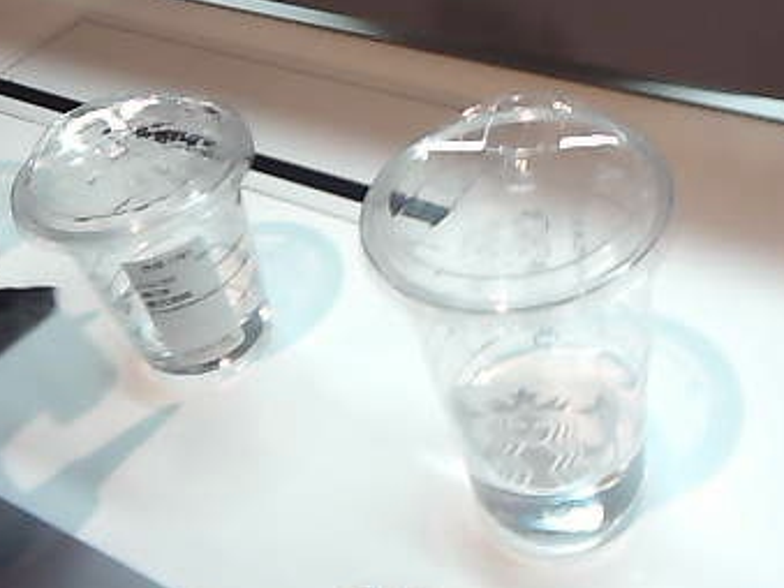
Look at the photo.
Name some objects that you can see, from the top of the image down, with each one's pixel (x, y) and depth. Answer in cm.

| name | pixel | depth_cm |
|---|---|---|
| clear plastic cup | [142, 190] | 42.0 |
| clear plastic cup | [519, 234] | 30.4 |

